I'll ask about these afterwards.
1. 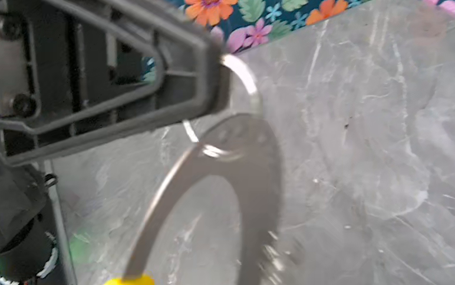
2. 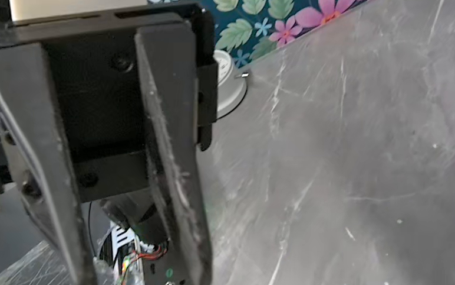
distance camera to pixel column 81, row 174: 0.140 meters
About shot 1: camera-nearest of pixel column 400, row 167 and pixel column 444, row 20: pixel column 400, row 167
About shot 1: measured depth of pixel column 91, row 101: 0.129 meters
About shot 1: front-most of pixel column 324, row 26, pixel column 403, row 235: pixel column 403, row 235
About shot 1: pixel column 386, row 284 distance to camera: 0.402 meters
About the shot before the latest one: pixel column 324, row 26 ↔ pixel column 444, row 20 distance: 0.193 meters
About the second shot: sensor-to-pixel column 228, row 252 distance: 0.498 meters
